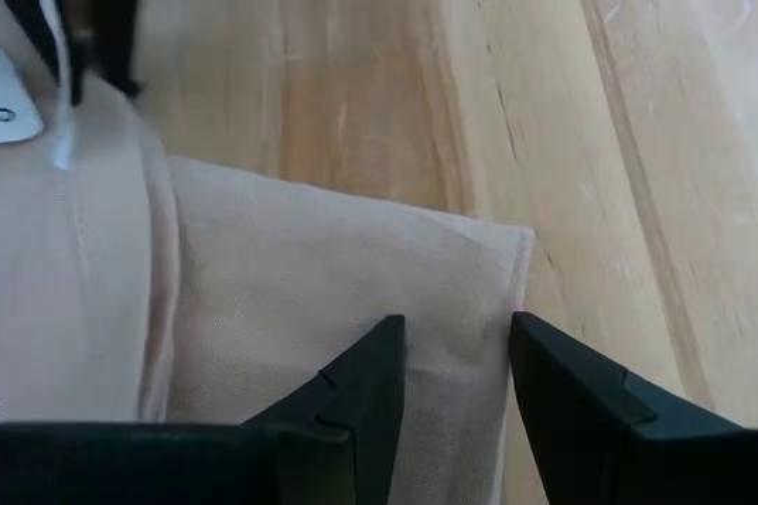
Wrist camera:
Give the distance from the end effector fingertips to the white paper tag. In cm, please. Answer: roughly 13.3 centimeters
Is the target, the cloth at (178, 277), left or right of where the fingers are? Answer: left
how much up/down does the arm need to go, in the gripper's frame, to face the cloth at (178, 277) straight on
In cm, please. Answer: 1.1 centimeters up
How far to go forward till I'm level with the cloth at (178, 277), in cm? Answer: roughly 1.2 centimeters
